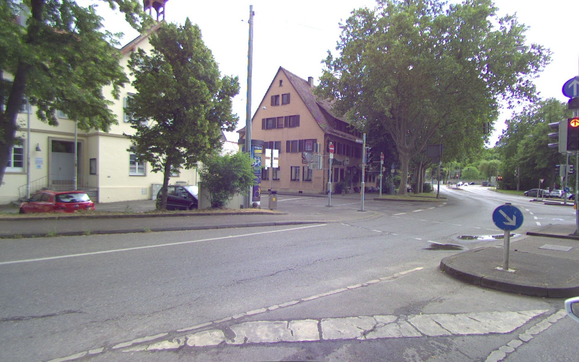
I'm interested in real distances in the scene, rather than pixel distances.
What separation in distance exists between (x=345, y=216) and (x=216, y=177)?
18.9 ft

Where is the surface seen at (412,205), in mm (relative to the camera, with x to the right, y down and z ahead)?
(7900, 1425, 19328)

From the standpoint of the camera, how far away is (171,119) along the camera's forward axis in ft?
38.1

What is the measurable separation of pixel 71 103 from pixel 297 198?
16.0 m

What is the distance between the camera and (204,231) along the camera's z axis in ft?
26.9

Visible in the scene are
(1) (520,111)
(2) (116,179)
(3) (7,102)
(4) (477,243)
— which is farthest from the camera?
(1) (520,111)

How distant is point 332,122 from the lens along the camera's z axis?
4223 cm

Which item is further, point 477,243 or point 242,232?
point 242,232

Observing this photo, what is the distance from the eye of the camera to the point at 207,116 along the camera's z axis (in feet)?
38.1

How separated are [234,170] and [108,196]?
1393 cm

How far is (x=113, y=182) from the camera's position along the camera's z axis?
69.2 ft

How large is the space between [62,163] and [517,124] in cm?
8748

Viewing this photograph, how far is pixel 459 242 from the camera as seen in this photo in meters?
7.79

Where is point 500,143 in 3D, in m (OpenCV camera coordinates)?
(52.25, -9.64, 74.17)

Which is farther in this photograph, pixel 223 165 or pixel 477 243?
pixel 223 165

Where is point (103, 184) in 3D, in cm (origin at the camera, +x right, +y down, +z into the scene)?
(-1303, 8, 2060)

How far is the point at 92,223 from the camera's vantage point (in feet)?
26.9

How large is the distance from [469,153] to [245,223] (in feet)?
176

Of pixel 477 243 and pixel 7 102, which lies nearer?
pixel 477 243

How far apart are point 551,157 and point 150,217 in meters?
73.2

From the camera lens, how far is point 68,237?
22.9 ft

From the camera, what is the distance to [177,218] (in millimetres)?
9334

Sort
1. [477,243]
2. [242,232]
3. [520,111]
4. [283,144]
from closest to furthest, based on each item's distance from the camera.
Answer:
[477,243] < [242,232] < [283,144] < [520,111]
